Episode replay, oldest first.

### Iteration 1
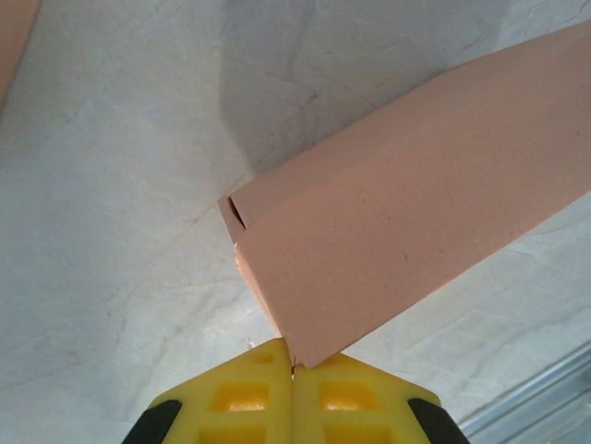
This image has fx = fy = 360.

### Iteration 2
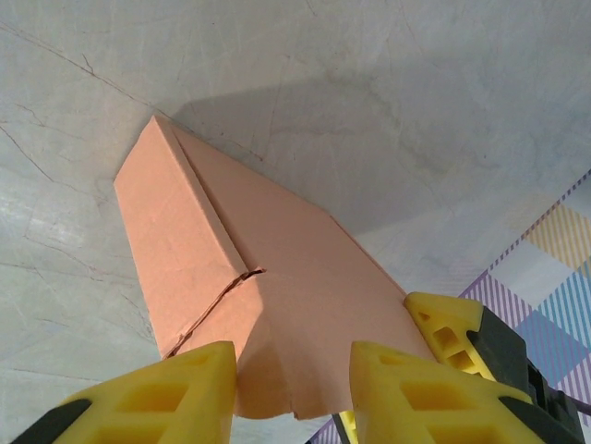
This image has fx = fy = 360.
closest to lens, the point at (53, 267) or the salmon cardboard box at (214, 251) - the salmon cardboard box at (214, 251)
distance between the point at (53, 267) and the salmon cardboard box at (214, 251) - 12.1 centimetres
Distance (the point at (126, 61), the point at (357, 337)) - 14.2 centimetres
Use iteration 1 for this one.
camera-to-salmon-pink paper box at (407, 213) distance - 9.1 centimetres
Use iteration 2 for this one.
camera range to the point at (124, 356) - 24.8 centimetres
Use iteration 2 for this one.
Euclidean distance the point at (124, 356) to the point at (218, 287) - 18.3 centimetres
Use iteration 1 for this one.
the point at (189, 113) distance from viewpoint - 19.1 centimetres
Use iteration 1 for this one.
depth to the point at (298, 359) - 7.7 centimetres
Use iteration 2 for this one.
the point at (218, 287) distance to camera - 10.8 centimetres
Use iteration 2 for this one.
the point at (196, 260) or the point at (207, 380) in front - the point at (207, 380)
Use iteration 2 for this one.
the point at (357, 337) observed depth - 12.8 centimetres
